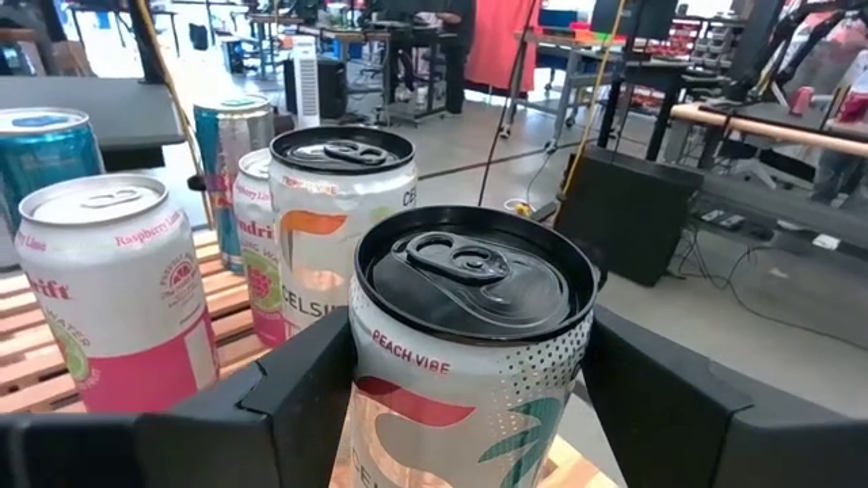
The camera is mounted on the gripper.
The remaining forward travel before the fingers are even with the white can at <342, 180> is 0.051 m.
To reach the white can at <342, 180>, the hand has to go left.
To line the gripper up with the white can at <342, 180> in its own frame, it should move 0.040 m to the left and 0.024 m up.
